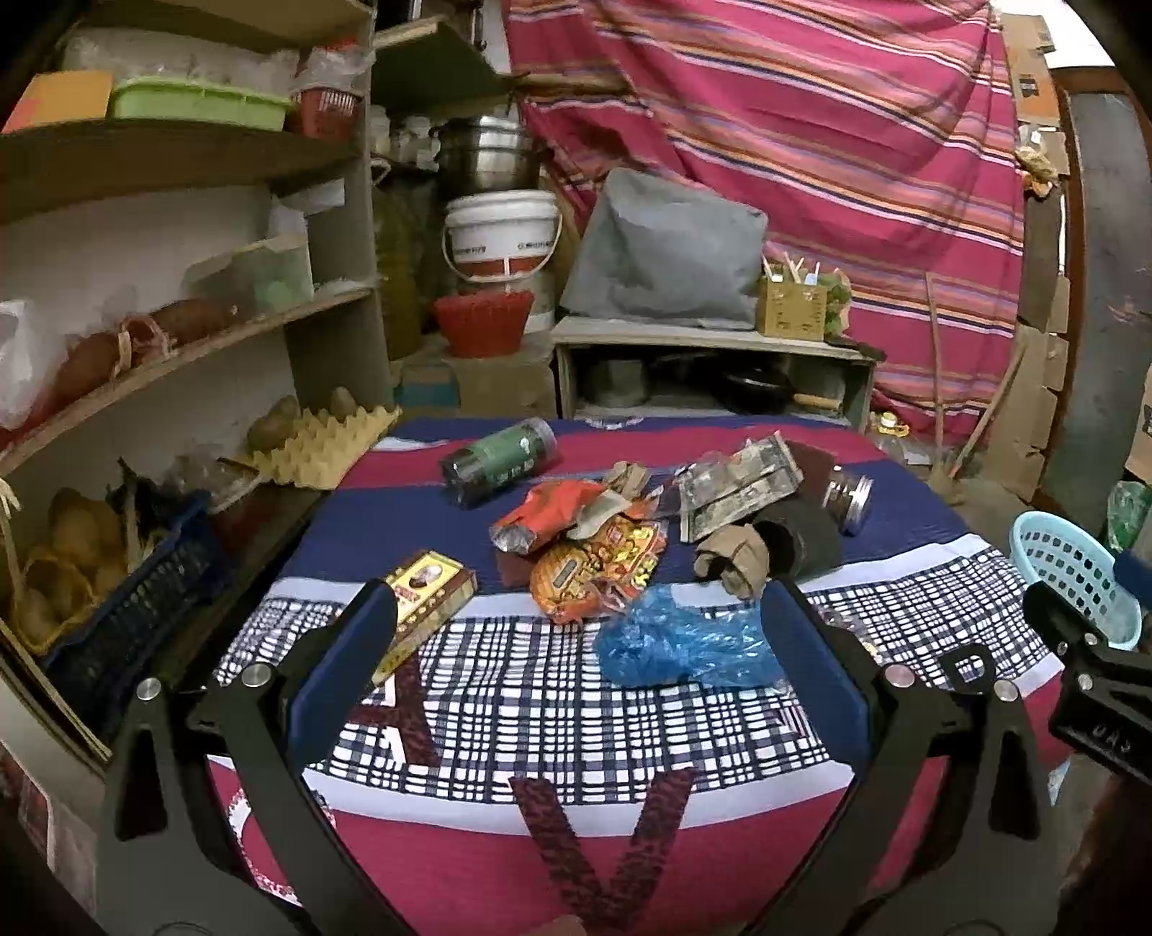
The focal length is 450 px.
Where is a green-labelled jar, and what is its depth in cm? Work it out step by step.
Position in the image: (505, 461)
Edge pixels: (487, 435), (513, 485)
Size in the image = √((513 - 487)² + (485 - 435)²) = 56 px
Physical size ≈ 6.0 cm
Depth = focal length · physical size / size in the image = 450 · 6.0 / 56 = 48.2 cm
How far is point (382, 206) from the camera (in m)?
0.83
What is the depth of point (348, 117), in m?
0.56
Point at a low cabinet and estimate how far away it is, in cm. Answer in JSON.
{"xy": [713, 374], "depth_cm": 103.8}
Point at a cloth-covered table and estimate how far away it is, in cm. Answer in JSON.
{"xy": [577, 735], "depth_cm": 22.5}
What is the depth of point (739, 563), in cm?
31.1
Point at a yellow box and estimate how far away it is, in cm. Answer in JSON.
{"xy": [425, 598], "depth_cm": 30.4}
